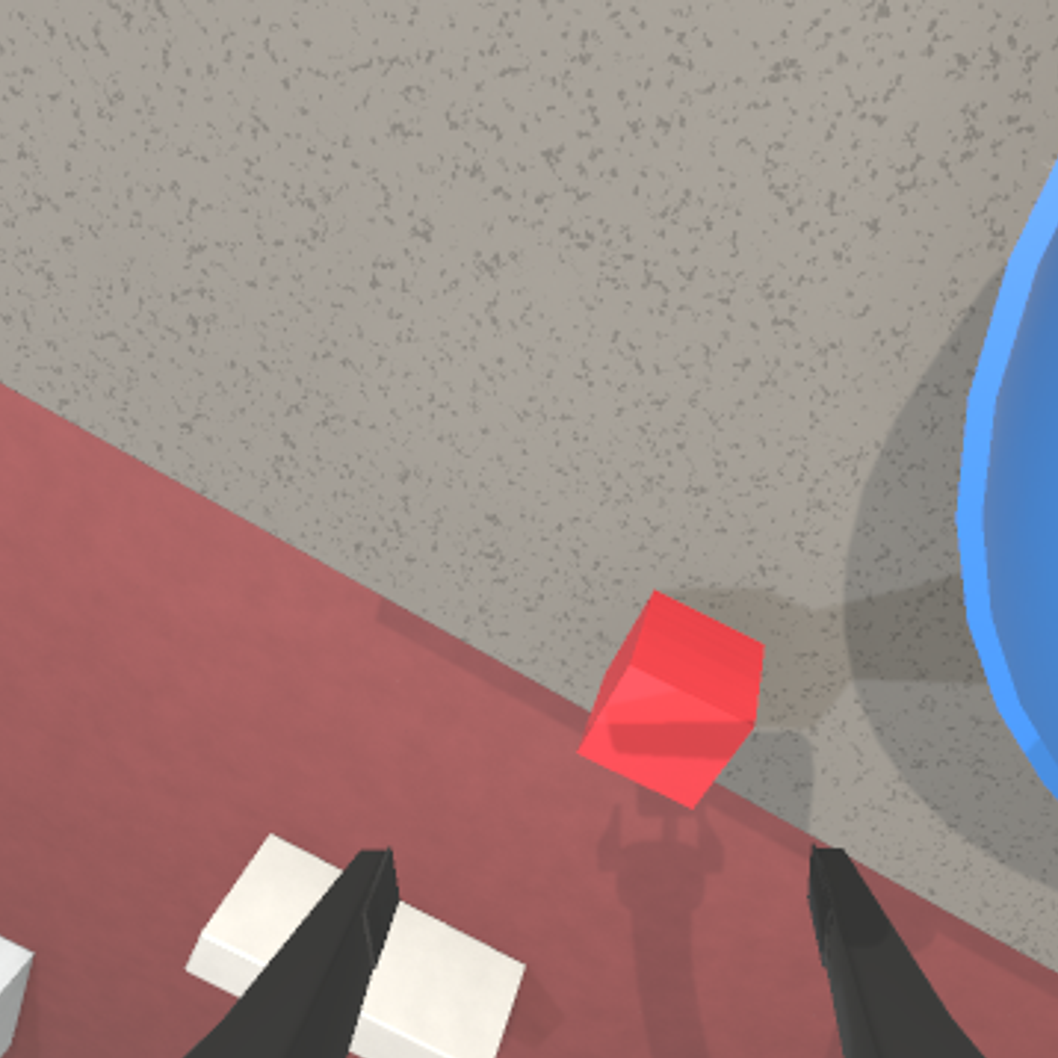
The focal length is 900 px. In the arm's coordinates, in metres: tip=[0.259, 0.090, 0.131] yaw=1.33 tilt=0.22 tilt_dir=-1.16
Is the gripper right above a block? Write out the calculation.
Block: pixel (675, 701)
Going straight down, the gripper lands at: (636, 745)
Error right in the image ≈ 0.007 m
Error up in the image ≈ 0.013 m
Image right, in the arm's axes = (cos(yaw), sin(yaw)) = (cos(1.33), sin(1.33)) = (0.238, 0.971)
Image up, in the arm's axes = (-sin(yaw), cos(yaw)) = (-0.971, 0.238)
Move = error right × image right + error up × image up = 0.007 × (0.238, 0.971) + 0.013 × (-0.971, 0.238) = (-0.011, 0.010) m
New position = tip + move = (0.259, 0.090) + (-0.011, 0.010) = (0.248, 0.100) m
Length of the move = √((-0.011)² + 0.010²) = 0.015 m
Lined up (within 0.02 m)? 0.015 < 0.02, so yes
